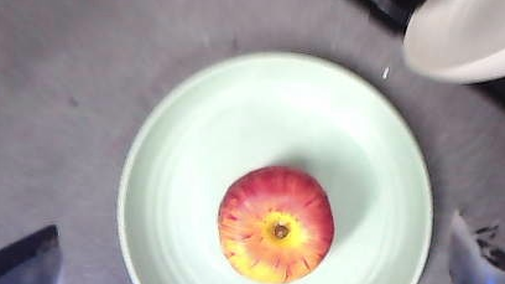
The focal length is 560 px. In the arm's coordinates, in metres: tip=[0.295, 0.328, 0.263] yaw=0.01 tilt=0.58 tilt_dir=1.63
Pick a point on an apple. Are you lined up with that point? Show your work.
Apple: pixel (274, 211)
Where the gripper would land: (268, 247)
Gap right in the picture ≈ 0.003 m
Gap up in the picture ≈ 0.020 m
Picture right, in the arm's axes = (cos(yaw), sin(yaw)) = (cos(0.01), sin(0.01)) = (1.000, 0.010)
Picture up, in the arm's axes = (-sin(yaw), cos(yaw)) = (-0.010, 1.000)
Move = gap right × picture right + gap up × picture up = 0.003 × (1.000, 0.010) + 0.020 × (-0.010, 1.000) = (0.003, 0.020) m
Target = tip + move = (0.295, 0.328) + (0.003, 0.020) = (0.298, 0.348) m
Distance to move = √(0.003² + 0.020²) = 0.02022 m
Lined up (within 0.02 m)? 0.02022 ≥ 0.02, so no
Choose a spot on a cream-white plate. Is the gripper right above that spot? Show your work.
Cream-white plate: pixel (258, 110)
Where the gripper would land: (268, 247)
Gap right in the picture ≈ -0.008 m
Gap up in the picture ≈ 0.092 m
Picture right, in the arm's axes = (cos(yaw), sin(yaw)) = (cos(0.01), sin(0.01)) = (1.000, 0.010)
Picture up, in the arm's axes = (-sin(yaw), cos(yaw)) = (-0.010, 1.000)
Move = gap right × picture right + gap up × picture up = -0.008 × (1.000, 0.010) + 0.092 × (-0.010, 1.000) = (-0.009, 0.092) m
Target = tip + move = (0.295, 0.328) + (-0.009, 0.092) = (0.286, 0.420) m
Distance to move = √((-0.009)² + 0.092²) = 0.092 m
Lined up (within 0.02 m)? 0.092 ≥ 0.02, so no
